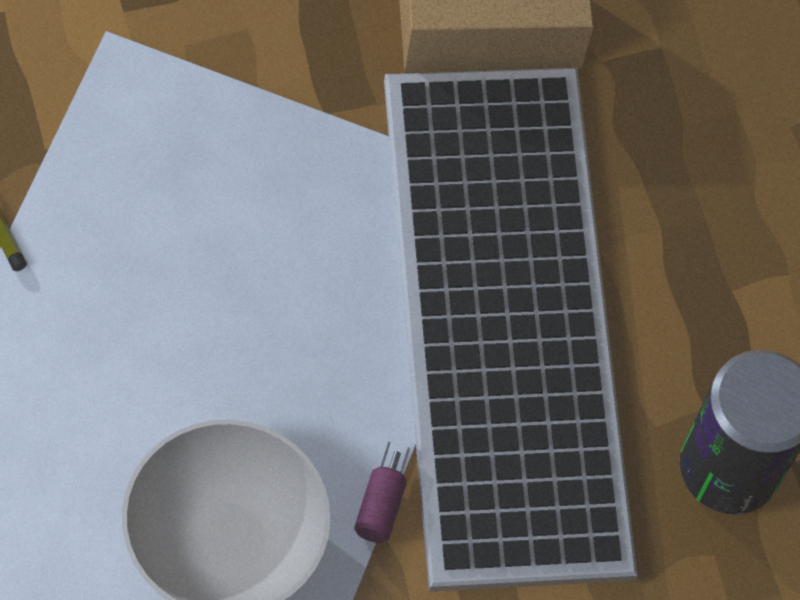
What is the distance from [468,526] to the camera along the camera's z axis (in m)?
1.77

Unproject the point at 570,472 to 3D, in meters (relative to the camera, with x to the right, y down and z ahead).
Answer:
(0.107, 0.109, 1.782)

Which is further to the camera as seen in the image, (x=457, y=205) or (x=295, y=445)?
(x=457, y=205)

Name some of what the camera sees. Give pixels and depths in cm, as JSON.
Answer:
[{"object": "keyboard", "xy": [507, 331], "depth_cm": 182.1}, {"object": "charger", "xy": [382, 500], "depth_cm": 175.1}]

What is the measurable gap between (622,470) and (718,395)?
0.12 m

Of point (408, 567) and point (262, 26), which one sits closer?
point (408, 567)

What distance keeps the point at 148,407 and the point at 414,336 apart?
17.6 cm

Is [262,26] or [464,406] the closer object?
[464,406]

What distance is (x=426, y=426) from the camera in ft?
5.87

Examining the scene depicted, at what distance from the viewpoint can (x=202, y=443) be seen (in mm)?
1752

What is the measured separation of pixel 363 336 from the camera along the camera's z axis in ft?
5.99

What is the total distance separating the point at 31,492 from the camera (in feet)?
5.79

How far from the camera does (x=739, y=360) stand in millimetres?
1707

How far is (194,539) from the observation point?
175.7 centimetres

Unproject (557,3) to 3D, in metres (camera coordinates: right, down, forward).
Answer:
(0.104, -0.196, 1.867)

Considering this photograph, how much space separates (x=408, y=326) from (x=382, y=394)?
0.05 m

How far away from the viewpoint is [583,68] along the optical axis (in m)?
1.92

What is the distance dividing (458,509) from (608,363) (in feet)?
0.47
